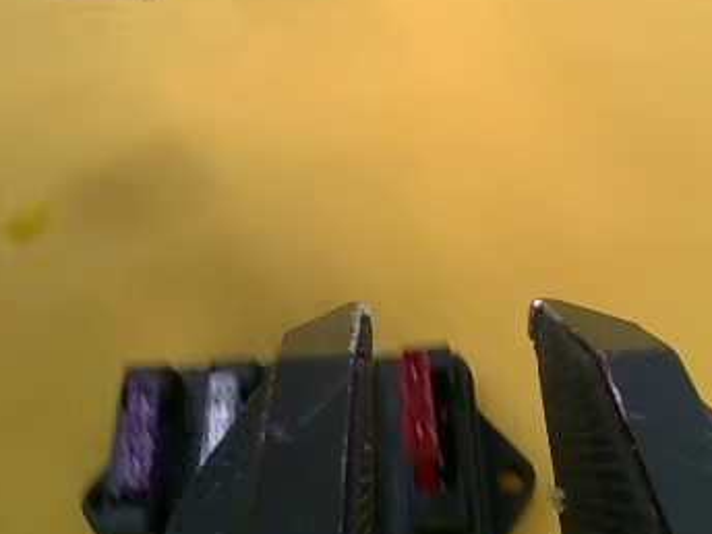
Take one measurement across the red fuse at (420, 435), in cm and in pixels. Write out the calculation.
Actual span ≈ 2.3 cm
Opposite edges: (411, 352), (427, 490)
Apparent span = √((427 − 411)² + (490 − 352)²) = 139 px
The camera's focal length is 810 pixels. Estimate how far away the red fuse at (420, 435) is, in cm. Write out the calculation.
Depth = focal length × actual span / apparent span = 810 × 2.3 / 139 = 13.4 cm
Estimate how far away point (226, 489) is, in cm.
6.6
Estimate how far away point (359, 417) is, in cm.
7.1
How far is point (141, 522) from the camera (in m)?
0.126
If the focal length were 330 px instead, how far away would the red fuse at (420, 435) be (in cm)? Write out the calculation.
Depth = focal length × actual span / apparent span = 330 × 2.3 / 139 = 5.5 cm
